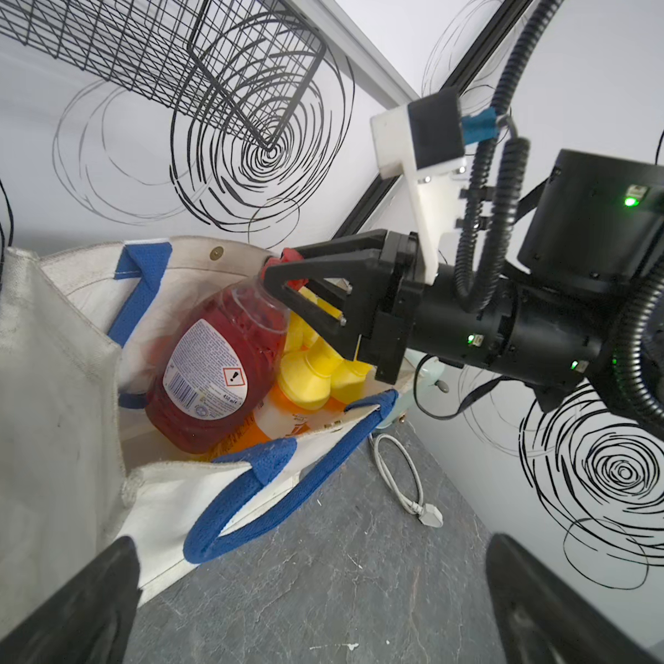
Q1. does the gripper's pointing line pass within 1.9 inches of the yellow cap @ [309, 367]
True or false?
A1. False

Q2. Is the target, the red dish soap bottle @ [213, 379], left or right of where the fingers are?
A2. For the red dish soap bottle @ [213, 379], it's left.

Q3. Report the depth value at the blue handle @ [206, 545]. I need it in inches.
A3. 8.9 inches or so.

